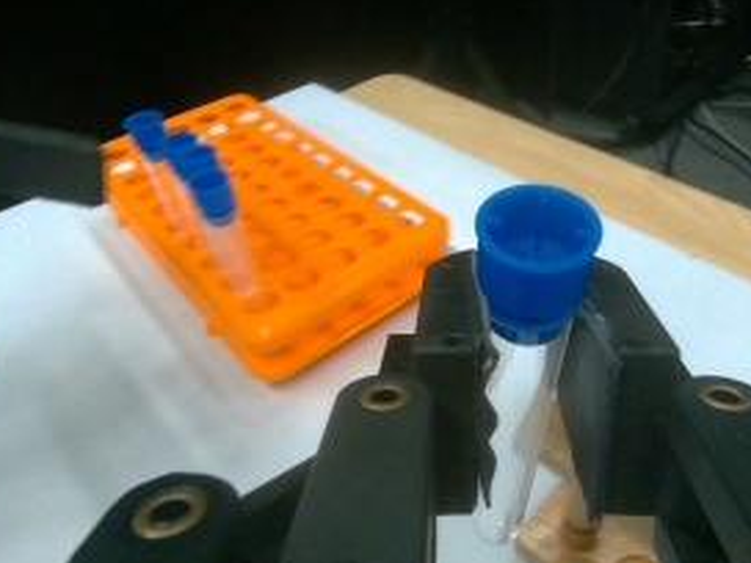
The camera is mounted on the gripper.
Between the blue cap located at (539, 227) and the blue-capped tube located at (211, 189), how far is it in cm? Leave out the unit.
18.3

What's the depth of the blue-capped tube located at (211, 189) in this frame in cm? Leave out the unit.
22.9

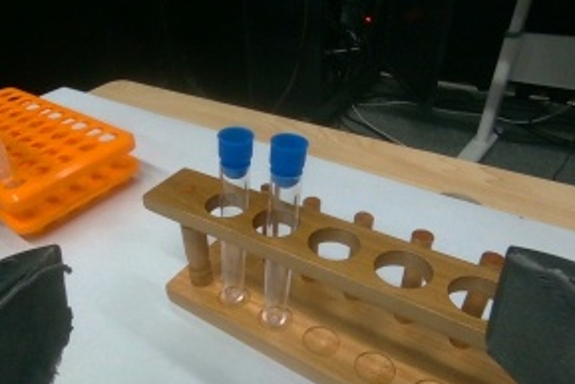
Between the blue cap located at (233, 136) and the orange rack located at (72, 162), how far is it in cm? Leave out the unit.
20.5

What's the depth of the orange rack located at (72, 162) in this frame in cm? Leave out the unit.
35.0

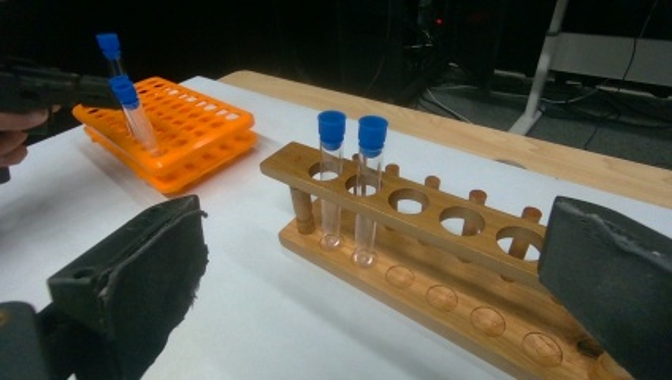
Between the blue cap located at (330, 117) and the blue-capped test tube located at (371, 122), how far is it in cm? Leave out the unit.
2.5

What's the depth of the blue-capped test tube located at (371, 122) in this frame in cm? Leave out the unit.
18.8

